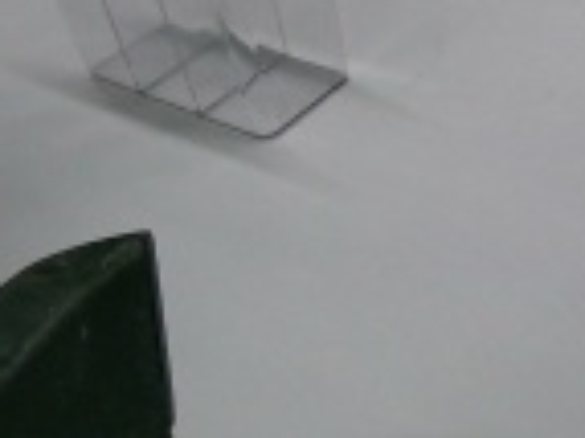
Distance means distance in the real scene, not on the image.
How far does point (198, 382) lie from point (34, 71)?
24.2 cm

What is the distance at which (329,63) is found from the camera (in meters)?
0.41

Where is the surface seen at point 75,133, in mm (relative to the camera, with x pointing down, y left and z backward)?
(-39, 94, -431)

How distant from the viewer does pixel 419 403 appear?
273mm

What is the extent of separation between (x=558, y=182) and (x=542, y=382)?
99 mm

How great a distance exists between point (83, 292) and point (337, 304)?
0.777 feet

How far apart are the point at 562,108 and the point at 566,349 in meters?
0.14

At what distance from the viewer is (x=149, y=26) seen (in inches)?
15.77

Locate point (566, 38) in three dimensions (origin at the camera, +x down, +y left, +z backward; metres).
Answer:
(-0.087, -0.131, -0.410)

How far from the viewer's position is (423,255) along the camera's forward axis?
1.054 feet

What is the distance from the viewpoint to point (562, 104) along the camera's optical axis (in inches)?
14.63

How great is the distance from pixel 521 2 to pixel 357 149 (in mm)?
139

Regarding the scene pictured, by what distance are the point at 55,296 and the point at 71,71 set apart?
0.41 meters

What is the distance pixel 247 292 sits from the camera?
0.33 metres

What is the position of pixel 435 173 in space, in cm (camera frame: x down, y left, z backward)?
(-1.8, -5.8, -35.5)

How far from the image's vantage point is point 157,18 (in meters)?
0.39

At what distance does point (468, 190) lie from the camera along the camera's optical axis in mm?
343

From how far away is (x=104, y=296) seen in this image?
81 millimetres
